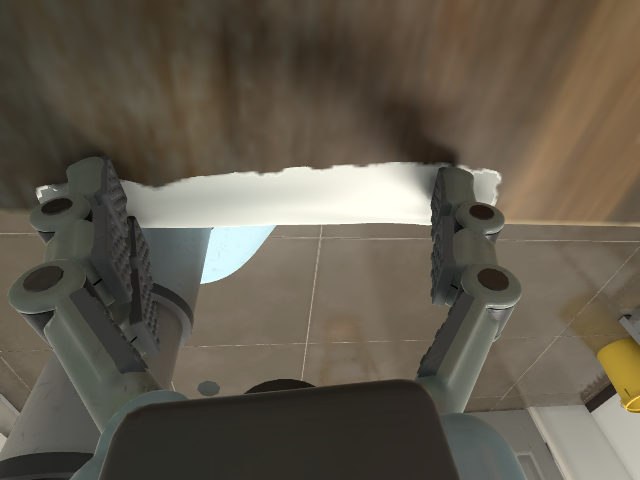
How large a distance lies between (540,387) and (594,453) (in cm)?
49.8

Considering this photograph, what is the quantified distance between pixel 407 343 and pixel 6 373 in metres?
1.71

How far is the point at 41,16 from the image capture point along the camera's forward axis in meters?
0.10

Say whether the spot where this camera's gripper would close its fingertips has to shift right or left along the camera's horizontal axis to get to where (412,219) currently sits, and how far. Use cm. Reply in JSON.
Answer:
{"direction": "right", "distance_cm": 5.4}

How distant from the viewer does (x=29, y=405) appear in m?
0.36

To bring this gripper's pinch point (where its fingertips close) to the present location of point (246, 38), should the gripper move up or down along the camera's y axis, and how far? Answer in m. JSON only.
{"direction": "up", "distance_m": 0.042}

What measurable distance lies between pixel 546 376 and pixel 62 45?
2450 millimetres

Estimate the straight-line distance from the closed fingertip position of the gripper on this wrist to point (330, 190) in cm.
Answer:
1.8

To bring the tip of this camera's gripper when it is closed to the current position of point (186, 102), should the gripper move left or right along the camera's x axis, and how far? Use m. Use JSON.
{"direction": "left", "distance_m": 0.030}

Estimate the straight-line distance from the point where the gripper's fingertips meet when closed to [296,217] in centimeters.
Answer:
1.1

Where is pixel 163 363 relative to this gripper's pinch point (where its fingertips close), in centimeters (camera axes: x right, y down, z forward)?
(-17.4, 16.5, 28.9)

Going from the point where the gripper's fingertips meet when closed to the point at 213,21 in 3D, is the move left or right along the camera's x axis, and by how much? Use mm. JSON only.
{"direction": "left", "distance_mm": 17}

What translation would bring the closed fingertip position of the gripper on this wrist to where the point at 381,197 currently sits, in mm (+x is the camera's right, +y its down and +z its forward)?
(39, 0, 5)

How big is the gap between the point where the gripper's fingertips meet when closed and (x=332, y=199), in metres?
0.02

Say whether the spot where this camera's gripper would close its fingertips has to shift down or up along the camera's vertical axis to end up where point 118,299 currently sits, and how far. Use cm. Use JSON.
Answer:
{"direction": "down", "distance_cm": 3.3}

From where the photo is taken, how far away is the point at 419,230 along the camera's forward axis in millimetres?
1194

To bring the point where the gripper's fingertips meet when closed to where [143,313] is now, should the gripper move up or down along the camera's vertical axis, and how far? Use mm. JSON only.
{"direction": "down", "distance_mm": 39}

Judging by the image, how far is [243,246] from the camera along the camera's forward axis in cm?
82.3

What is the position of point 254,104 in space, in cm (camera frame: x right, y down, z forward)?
(-2.2, -4.5, 12.0)

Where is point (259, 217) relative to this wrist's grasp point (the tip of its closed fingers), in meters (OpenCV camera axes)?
(-0.011, 0.008, 0.004)
